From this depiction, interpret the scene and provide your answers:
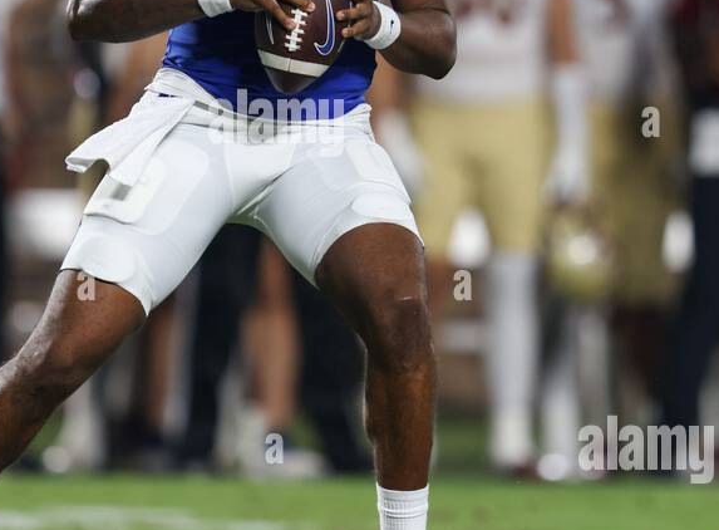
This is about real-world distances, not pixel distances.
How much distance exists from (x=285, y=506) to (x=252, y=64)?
3.81 metres

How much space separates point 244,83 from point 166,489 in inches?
174

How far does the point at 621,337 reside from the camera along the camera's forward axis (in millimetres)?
12445

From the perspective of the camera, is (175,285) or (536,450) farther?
(536,450)

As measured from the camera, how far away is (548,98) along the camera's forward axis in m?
11.8

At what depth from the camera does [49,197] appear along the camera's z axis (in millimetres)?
14594

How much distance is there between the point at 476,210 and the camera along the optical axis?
1183 centimetres

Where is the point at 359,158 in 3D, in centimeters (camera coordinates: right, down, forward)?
(0, -23, 660)

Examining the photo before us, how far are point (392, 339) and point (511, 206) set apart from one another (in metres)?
5.26

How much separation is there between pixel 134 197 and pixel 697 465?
5.54 metres

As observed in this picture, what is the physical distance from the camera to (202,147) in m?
6.53

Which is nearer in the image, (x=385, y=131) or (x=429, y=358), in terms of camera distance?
(x=429, y=358)

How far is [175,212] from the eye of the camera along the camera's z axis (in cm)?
646

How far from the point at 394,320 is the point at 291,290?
539 centimetres

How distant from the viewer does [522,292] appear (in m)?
11.7

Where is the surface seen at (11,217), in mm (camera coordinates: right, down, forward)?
(-1414, -191, 12356)

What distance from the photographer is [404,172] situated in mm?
11574

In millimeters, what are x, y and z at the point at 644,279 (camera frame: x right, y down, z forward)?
(1133, 57, 12159)

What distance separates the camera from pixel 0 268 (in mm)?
11347

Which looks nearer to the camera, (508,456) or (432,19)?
(432,19)

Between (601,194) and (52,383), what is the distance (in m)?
6.06
